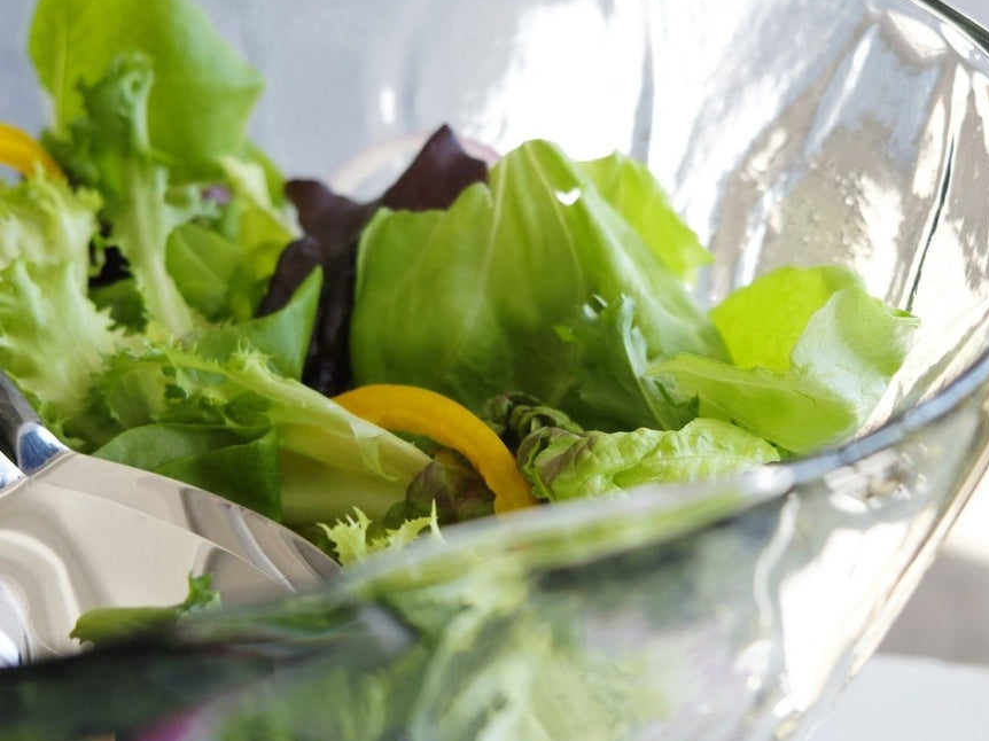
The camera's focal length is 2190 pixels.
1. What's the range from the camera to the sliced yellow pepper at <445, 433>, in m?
0.47 m
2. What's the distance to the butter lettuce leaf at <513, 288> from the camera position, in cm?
50 cm
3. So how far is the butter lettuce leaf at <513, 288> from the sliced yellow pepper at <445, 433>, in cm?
5 cm
